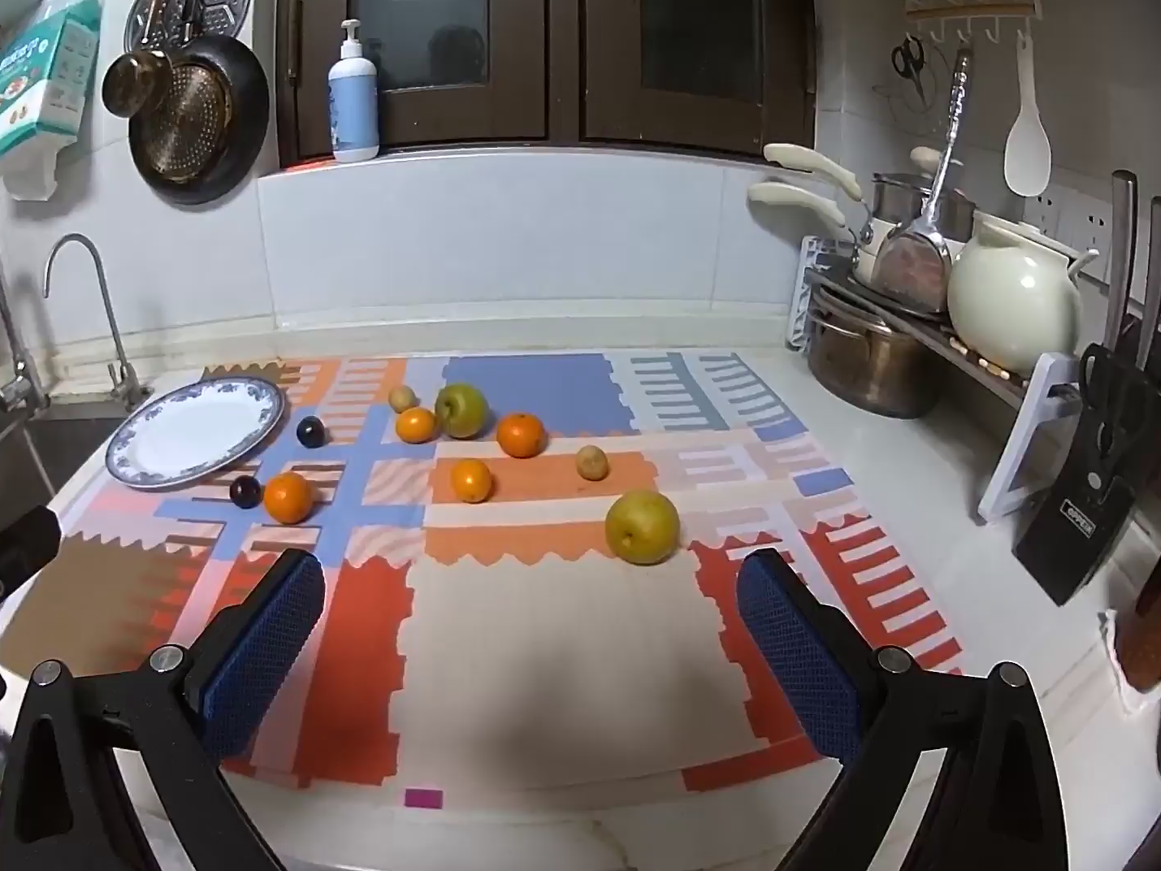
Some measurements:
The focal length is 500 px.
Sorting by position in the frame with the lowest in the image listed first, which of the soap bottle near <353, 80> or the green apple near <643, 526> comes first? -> The green apple
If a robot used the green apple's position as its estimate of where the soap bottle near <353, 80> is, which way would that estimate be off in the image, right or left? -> Right
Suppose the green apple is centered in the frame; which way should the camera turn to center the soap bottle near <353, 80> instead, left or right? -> Left
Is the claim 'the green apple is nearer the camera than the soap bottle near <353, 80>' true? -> Yes
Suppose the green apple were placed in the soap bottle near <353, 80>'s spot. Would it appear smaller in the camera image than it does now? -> Yes
